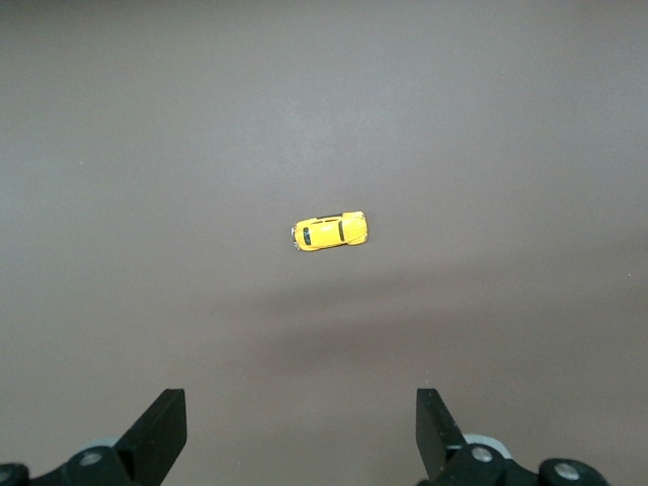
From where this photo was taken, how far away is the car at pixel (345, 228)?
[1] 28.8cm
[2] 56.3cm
2
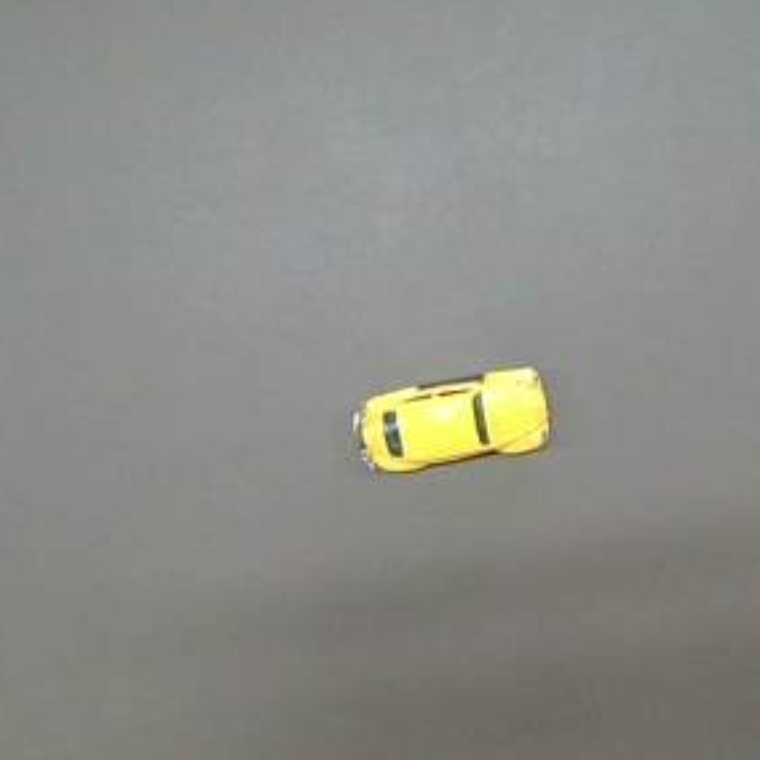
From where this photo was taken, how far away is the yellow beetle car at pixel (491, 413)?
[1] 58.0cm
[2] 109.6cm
1
